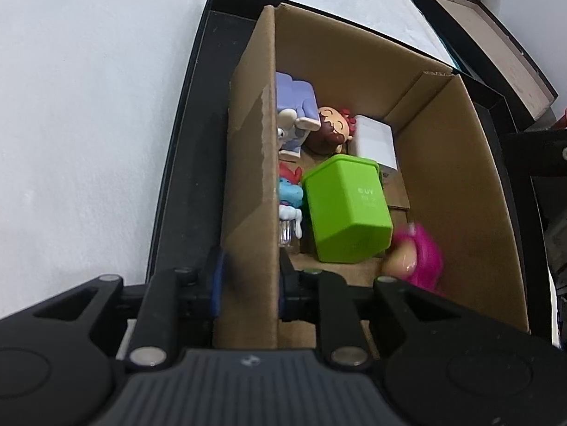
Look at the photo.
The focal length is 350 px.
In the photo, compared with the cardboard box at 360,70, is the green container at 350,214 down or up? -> Down
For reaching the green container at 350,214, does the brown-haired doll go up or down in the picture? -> Down
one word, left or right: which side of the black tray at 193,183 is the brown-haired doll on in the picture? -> Right
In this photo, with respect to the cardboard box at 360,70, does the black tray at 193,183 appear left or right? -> Left
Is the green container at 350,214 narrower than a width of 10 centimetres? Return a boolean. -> True
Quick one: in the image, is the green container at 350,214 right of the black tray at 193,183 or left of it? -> Right
